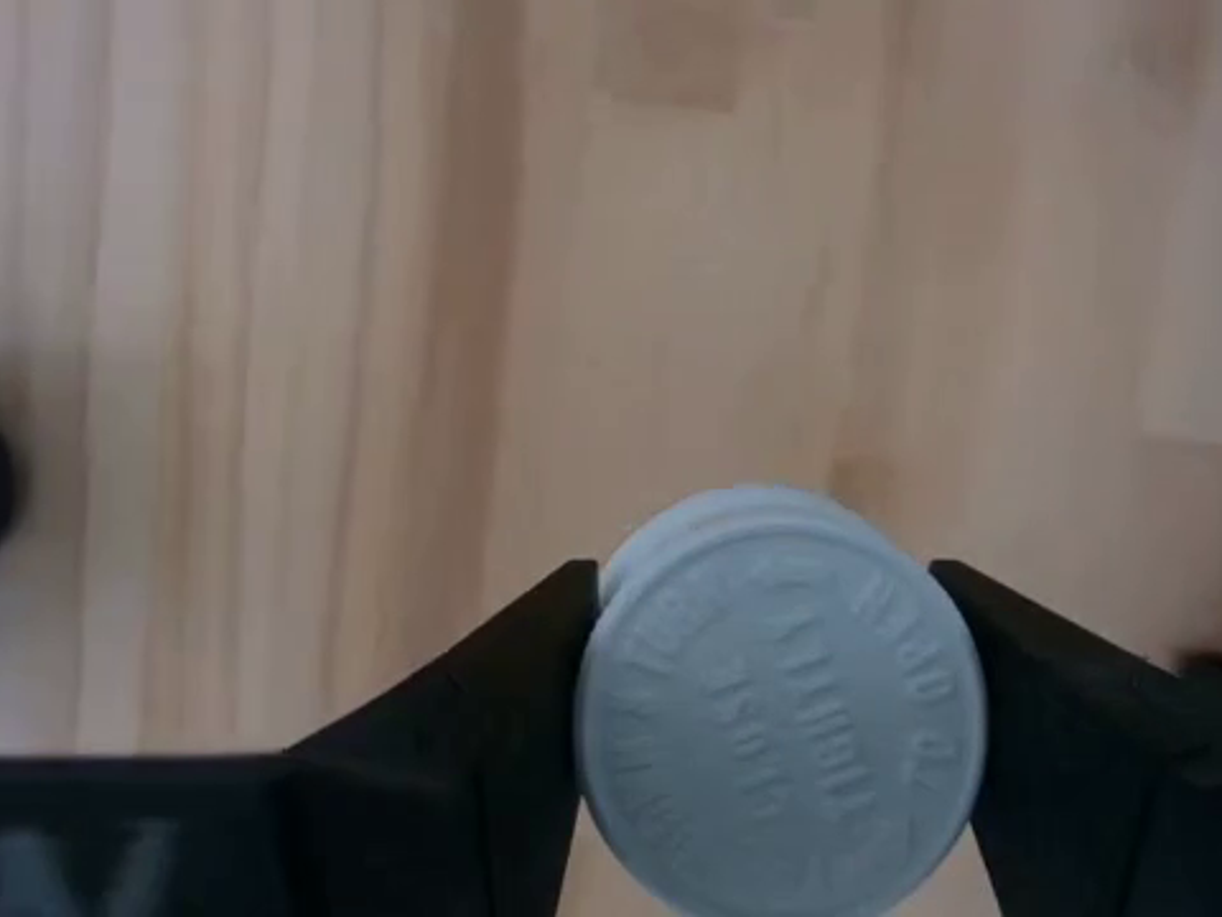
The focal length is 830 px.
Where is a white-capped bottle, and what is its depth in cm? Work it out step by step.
Location: (785, 701)
Opposite edges: (576, 700), (986, 700)
Size in pixels = 986 - 576 = 410 px
Real size ≈ 4.3 cm
Distance from the camera = focal length · real size / size in pixels = 830 · 4.3 / 410 = 8.7 cm
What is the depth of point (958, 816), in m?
0.085
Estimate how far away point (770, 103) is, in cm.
25.7
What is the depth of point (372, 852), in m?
0.045
